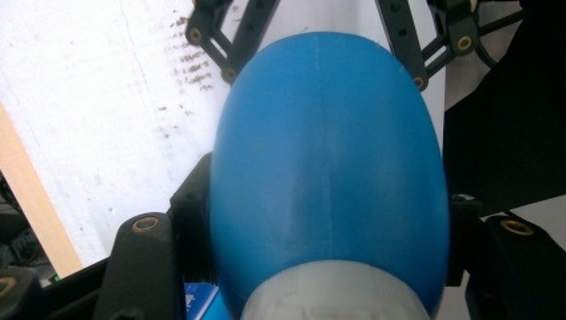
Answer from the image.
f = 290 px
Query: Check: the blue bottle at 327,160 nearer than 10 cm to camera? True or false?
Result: True.
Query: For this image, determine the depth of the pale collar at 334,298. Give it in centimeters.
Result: 5 cm.
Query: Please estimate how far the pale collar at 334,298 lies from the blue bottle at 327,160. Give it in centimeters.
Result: 3 cm.
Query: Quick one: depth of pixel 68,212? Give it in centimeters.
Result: 40 cm.
